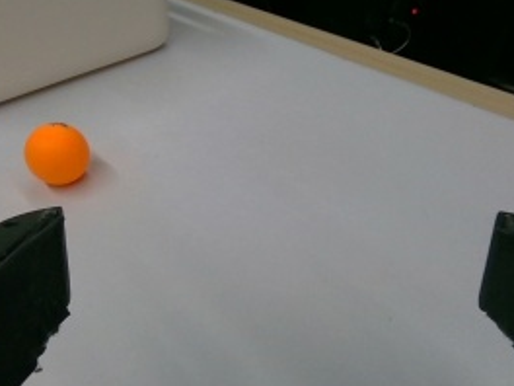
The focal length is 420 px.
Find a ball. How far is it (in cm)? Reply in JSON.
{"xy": [59, 151], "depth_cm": 26.1}
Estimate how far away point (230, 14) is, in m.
0.544
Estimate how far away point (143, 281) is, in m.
0.225
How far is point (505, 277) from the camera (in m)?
0.077
